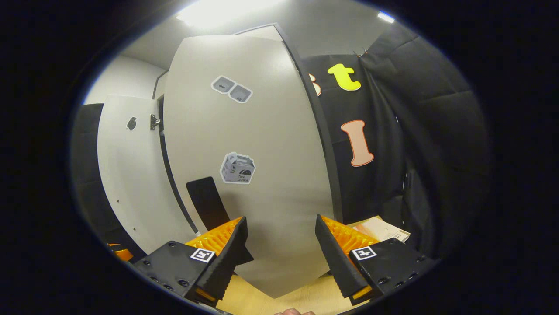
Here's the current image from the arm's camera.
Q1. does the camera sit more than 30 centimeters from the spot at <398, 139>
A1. yes

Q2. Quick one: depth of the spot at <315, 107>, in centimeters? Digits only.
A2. 23.2

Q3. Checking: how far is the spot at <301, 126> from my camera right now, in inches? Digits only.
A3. 9.2

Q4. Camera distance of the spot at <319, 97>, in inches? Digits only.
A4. 29.6

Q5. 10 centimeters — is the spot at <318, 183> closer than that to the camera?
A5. no

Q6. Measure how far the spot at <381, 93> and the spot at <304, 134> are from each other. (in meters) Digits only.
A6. 0.918

